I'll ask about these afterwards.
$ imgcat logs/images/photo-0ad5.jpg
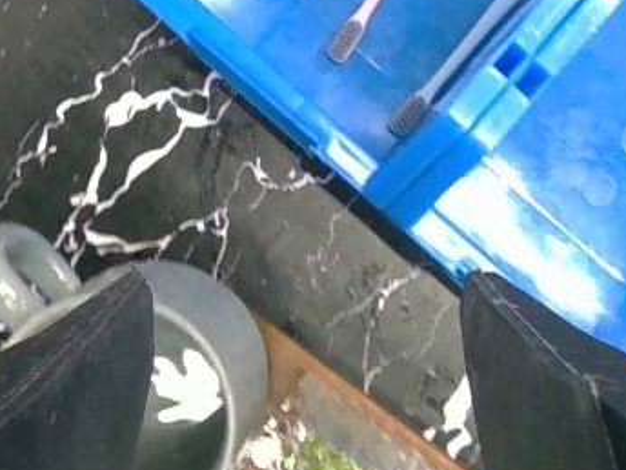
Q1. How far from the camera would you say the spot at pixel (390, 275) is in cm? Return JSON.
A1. {"estimate_cm": 39.0}

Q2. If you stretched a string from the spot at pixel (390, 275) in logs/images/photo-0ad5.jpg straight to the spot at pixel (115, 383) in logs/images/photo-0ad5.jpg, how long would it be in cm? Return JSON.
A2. {"estimate_cm": 27.6}

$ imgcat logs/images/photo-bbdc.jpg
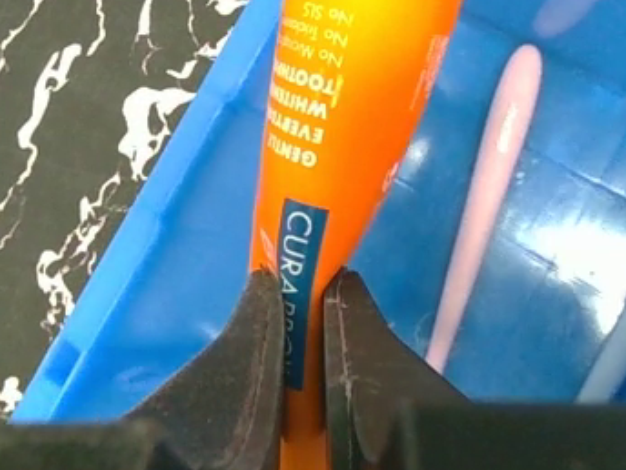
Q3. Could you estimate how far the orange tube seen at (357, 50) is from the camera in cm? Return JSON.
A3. {"estimate_cm": 11.7}

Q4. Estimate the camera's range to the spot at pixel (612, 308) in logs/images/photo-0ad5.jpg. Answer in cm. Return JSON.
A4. {"estimate_cm": 38.7}

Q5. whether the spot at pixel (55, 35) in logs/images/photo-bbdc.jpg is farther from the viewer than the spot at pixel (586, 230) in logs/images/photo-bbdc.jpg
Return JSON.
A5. {"estimate": true}

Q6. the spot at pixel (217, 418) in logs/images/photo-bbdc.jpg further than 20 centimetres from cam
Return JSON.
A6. {"estimate": false}

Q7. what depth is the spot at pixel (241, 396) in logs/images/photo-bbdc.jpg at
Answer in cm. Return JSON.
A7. {"estimate_cm": 8.7}

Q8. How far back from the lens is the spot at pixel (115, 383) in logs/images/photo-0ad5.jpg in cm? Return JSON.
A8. {"estimate_cm": 12.2}

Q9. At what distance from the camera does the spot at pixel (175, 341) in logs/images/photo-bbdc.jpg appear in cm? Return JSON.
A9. {"estimate_cm": 25.1}

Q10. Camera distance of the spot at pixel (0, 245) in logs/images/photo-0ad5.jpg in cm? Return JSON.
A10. {"estimate_cm": 29.5}

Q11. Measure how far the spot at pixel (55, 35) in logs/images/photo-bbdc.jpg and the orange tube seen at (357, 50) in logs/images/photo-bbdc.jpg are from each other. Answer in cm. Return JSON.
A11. {"estimate_cm": 27.6}

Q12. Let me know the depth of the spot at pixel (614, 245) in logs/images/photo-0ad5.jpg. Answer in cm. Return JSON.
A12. {"estimate_cm": 38.6}

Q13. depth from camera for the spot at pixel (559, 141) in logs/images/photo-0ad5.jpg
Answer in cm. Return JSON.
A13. {"estimate_cm": 38.4}

